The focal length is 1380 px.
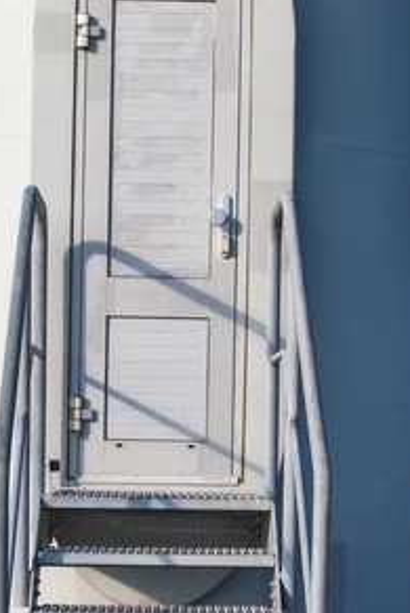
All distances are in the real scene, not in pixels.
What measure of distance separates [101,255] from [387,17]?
176 cm

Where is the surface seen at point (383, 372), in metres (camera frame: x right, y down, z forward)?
(0.80, 0.30, 6.15)

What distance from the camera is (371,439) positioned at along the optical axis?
607cm

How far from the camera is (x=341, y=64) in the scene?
6173 millimetres

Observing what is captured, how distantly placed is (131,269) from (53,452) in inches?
32.2

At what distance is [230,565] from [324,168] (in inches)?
77.2

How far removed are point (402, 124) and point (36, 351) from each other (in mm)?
2049

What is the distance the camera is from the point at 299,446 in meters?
5.79

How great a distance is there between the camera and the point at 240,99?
580cm

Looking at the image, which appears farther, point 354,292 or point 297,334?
point 354,292

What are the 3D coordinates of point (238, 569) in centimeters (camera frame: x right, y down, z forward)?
(14, 110, 570)

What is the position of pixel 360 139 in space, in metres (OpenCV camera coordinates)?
(0.69, -0.74, 6.22)

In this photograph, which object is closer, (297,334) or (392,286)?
(297,334)

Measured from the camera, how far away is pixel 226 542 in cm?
563

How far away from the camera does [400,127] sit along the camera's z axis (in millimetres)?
6372

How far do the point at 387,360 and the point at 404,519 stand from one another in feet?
2.38

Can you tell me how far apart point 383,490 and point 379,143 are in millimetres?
1555

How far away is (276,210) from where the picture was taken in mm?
5750

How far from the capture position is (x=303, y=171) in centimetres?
605

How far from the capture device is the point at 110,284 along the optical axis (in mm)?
5707
